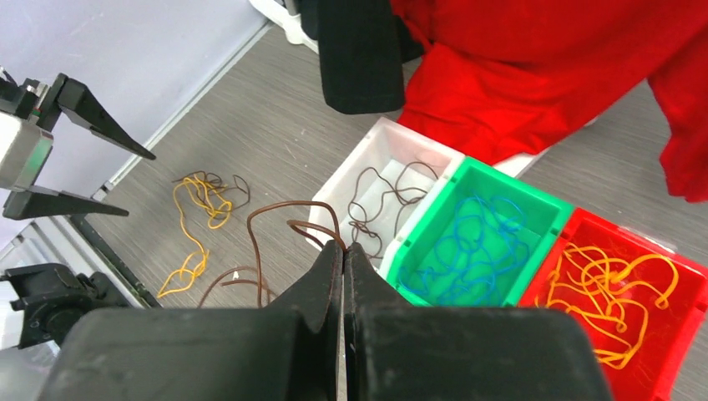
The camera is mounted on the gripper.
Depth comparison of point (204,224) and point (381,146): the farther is point (204,224).
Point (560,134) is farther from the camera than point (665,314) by three inches.
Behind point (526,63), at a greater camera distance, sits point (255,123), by six inches.
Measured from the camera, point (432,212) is fifteen inches away.
